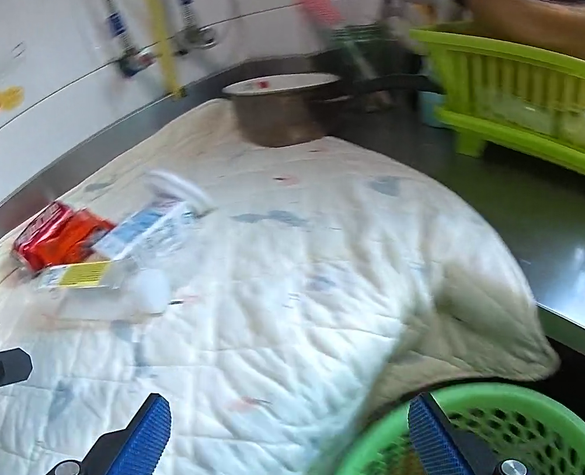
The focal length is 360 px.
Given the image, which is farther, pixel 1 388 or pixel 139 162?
pixel 139 162

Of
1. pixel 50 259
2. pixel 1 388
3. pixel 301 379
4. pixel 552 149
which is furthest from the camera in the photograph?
pixel 50 259

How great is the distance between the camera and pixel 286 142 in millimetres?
556

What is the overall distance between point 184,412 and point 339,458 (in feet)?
0.638

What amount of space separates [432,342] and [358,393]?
0.152 meters

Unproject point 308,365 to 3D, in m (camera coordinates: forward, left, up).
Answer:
(0.247, -0.012, -0.092)

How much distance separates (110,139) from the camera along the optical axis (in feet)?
1.819

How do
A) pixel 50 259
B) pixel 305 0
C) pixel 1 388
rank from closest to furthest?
1. pixel 1 388
2. pixel 50 259
3. pixel 305 0

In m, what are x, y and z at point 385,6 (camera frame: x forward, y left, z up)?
(0.671, -0.204, 0.533)

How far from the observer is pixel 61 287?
1.001 feet

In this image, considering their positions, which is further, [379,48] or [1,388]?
[379,48]

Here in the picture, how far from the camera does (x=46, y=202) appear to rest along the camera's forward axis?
491mm

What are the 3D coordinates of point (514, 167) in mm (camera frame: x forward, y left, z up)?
(423, -301, 109)

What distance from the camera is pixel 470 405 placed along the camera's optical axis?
0.866 feet

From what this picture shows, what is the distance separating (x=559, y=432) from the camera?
0.721 ft

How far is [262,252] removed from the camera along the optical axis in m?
0.356

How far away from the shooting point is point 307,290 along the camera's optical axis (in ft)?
0.992

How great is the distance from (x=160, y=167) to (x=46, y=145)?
0.212m

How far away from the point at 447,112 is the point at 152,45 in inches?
20.07

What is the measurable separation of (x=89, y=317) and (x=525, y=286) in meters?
0.433

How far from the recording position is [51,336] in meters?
0.330

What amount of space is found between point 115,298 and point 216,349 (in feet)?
0.518

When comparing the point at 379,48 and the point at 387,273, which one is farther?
the point at 379,48
